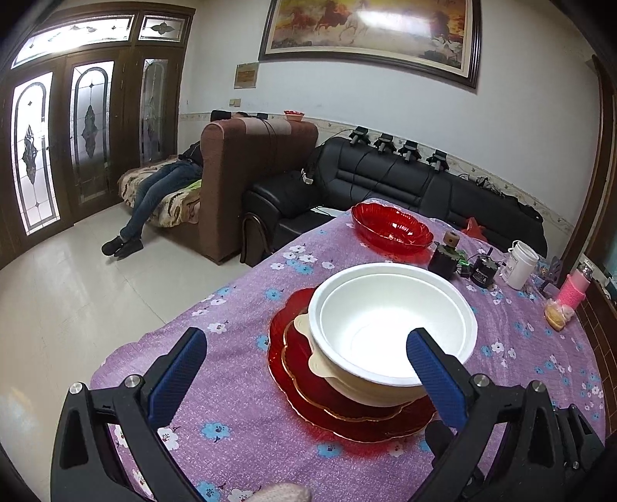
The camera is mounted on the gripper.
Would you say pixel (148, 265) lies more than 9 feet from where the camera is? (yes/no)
no
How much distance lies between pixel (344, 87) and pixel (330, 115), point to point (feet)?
0.9 feet
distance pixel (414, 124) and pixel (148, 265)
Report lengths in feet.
7.1 feet
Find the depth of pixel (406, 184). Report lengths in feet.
4.6 feet
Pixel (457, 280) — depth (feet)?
1.4 feet
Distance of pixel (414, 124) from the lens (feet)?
4.6 feet
